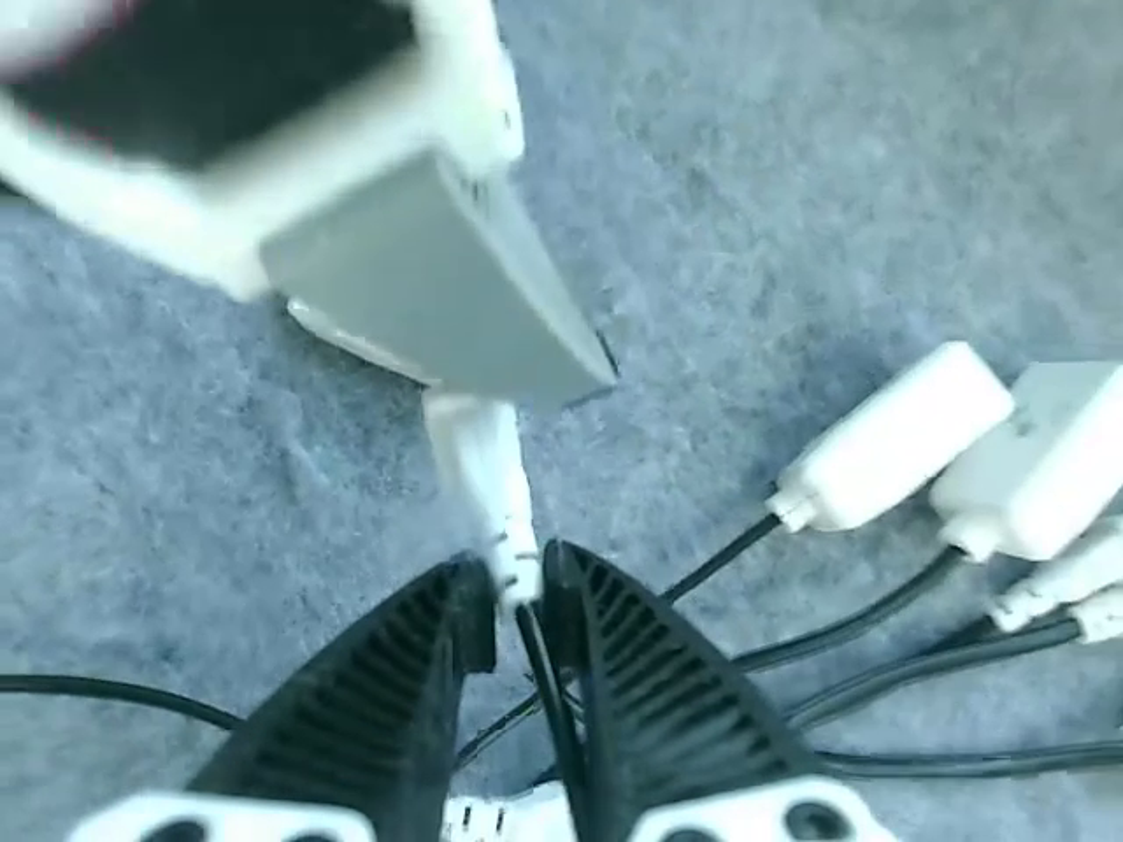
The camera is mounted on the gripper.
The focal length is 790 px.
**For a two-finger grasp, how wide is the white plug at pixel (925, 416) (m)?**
0.021

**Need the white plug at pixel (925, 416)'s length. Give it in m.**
0.057

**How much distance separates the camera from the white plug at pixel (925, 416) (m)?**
0.175

